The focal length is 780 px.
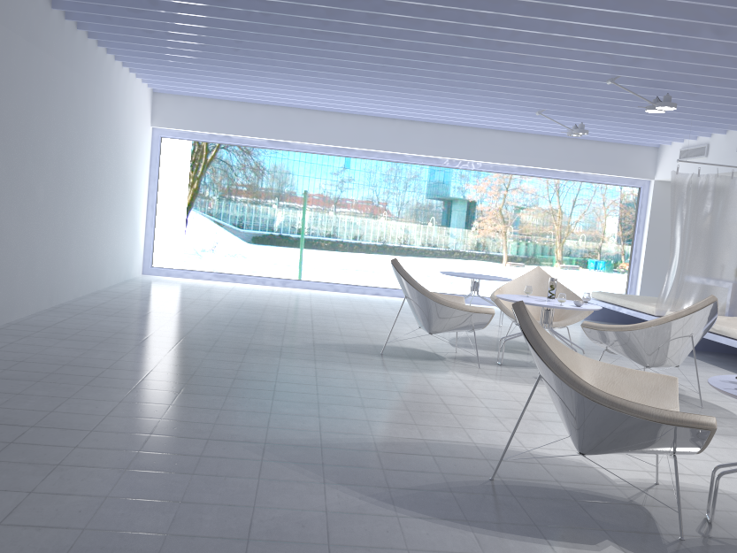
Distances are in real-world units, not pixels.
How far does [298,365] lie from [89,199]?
3.69 metres

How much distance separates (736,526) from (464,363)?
3194 millimetres

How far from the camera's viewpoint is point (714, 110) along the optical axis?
7.87m

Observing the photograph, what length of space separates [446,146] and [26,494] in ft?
29.2

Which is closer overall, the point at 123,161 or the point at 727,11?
the point at 727,11

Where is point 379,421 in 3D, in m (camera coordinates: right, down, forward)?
(0.05, 0.75, 4.03)

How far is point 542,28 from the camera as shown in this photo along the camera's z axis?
18.2 feet

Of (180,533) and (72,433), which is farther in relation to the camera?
(72,433)

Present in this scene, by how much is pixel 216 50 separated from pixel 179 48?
1.13ft

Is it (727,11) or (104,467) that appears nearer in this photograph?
(104,467)

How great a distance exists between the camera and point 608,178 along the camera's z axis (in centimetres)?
1122

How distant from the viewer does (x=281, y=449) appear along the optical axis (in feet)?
11.1

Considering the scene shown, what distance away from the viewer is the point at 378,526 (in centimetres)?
263

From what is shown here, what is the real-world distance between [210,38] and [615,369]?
16.6 feet

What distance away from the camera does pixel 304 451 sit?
11.1ft

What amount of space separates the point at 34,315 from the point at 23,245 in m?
0.62

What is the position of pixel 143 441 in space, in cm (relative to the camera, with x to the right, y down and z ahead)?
(-95, 70, 331)

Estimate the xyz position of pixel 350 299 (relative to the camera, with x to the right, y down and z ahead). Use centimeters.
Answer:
(-23, 30, 1017)

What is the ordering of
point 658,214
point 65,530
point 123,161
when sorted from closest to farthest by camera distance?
point 65,530
point 123,161
point 658,214

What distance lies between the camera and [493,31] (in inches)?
232

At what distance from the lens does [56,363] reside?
466 centimetres

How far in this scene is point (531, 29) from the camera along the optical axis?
5.56 meters

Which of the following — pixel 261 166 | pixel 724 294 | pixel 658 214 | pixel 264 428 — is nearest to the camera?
pixel 264 428
